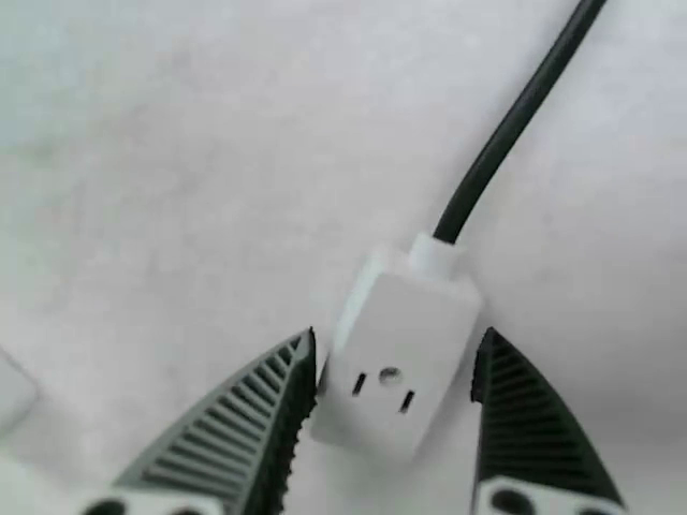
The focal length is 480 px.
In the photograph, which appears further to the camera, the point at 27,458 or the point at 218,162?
the point at 27,458

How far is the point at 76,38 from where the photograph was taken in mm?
120

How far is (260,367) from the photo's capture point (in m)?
0.110

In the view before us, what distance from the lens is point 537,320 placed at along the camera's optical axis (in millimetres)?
128

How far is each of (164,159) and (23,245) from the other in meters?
0.052

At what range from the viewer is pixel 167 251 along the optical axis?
0.441ft

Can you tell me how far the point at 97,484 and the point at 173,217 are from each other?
9.9cm

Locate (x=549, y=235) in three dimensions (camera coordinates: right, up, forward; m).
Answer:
(0.051, 0.006, 0.121)

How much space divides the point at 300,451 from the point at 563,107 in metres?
0.119

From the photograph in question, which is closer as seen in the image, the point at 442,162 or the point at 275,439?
the point at 275,439

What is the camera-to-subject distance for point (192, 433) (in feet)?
0.296

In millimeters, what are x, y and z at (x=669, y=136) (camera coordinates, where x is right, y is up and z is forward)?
(74, 28, 111)

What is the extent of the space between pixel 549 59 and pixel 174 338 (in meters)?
0.122

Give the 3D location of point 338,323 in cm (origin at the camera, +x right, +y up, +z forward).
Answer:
(-0.1, -1.7, 12.6)

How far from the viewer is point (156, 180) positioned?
0.422 ft

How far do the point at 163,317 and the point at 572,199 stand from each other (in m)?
0.114

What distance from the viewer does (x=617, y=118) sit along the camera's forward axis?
0.111m

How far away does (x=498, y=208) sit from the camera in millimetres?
120

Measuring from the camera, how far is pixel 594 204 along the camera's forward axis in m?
0.117

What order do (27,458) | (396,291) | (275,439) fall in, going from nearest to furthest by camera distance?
1. (275,439)
2. (396,291)
3. (27,458)

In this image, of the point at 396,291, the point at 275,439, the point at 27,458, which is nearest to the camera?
the point at 275,439

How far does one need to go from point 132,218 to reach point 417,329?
82 mm

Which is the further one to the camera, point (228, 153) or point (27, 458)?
point (27, 458)
